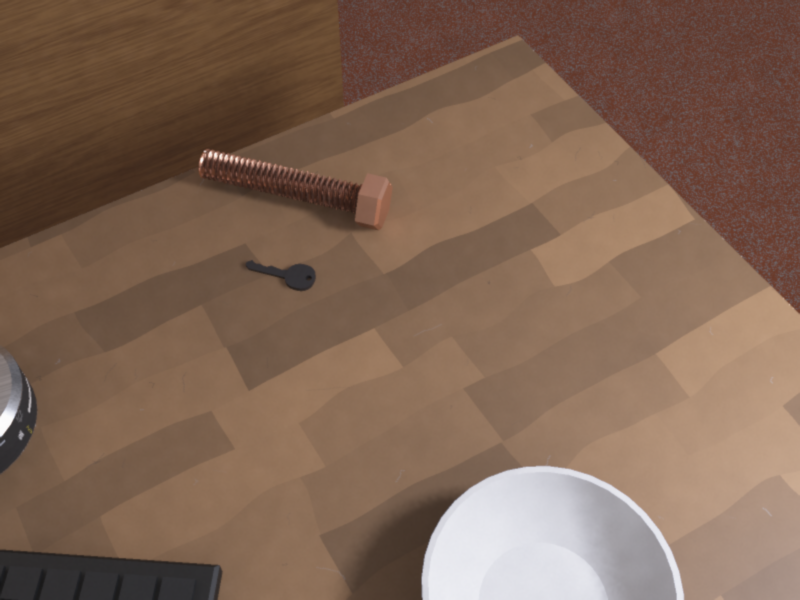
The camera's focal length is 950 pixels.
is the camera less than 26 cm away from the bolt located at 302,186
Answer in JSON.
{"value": false}
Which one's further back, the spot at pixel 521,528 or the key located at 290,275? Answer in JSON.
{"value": "key located at 290,275"}
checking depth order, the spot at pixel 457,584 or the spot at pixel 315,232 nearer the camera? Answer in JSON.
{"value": "spot at pixel 457,584"}
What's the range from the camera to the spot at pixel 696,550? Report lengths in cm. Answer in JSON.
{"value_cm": 48.8}
